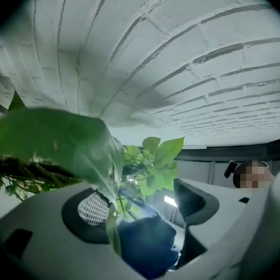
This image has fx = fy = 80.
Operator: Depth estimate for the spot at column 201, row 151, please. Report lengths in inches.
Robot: 75.3 inches.
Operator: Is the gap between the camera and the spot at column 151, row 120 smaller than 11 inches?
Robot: No.
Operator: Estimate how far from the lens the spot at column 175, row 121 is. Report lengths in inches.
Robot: 17.8 inches.
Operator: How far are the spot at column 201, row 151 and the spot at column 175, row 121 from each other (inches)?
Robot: 83.3 inches.
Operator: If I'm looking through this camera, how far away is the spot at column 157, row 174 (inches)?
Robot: 14.3 inches.
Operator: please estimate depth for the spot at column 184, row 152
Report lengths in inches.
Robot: 89.7 inches.
